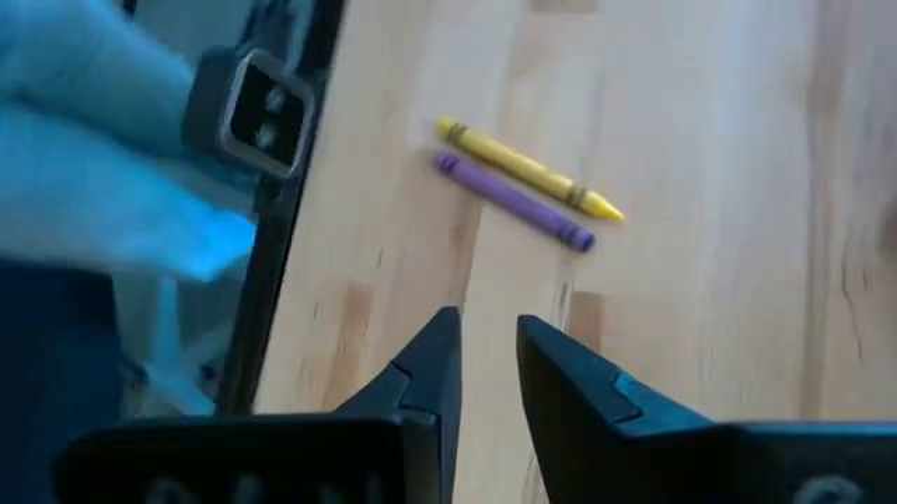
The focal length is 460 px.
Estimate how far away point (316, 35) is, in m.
0.24
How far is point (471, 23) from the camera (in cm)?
22.0
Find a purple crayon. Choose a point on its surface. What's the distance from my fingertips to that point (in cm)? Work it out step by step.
Where the fingertips would meet: at (500, 329), depth ≈ 10.9 cm
Purple crayon: at (456, 168), depth ≈ 20.5 cm
Forward = object depth − fingertip depth = 20.5 − 10.9 = 9.6 cm
Right of the fingertips ≈ -1.0 cm
Down from the fingertips ≈ -5.6 cm
Straight-line distance = √(forward² + right² + down²) = √(9.6² + (-1.0)² + (-5.6)²) = 11.2 cm
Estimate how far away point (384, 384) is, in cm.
6.8
